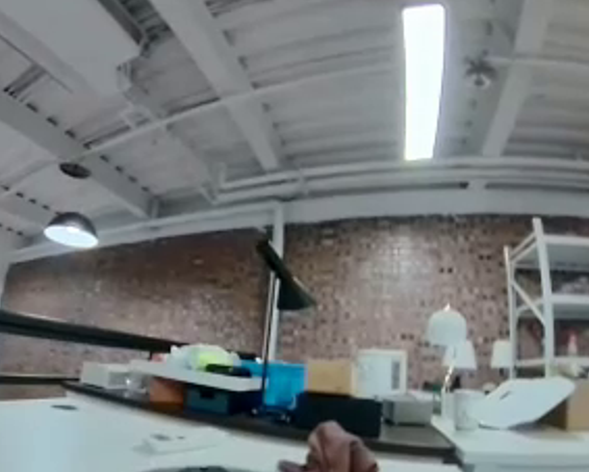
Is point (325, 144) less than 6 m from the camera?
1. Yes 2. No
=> 1.
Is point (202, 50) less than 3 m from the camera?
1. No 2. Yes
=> 2.
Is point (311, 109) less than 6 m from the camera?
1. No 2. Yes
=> 2.
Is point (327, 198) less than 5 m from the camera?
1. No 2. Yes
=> 2.
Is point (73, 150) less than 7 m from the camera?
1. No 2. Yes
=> 2.
